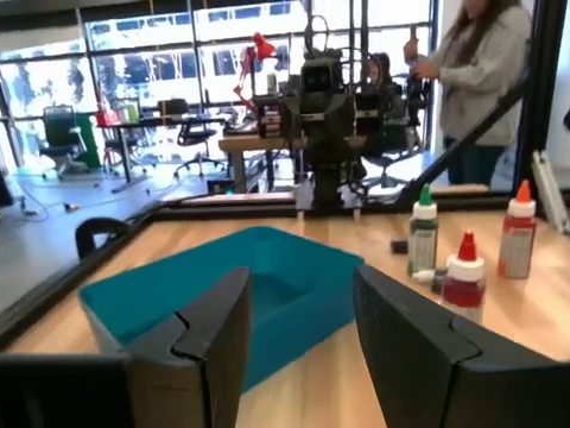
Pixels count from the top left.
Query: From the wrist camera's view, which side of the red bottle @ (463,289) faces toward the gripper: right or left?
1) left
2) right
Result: 1
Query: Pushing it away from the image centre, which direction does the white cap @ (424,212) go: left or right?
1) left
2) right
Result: 2
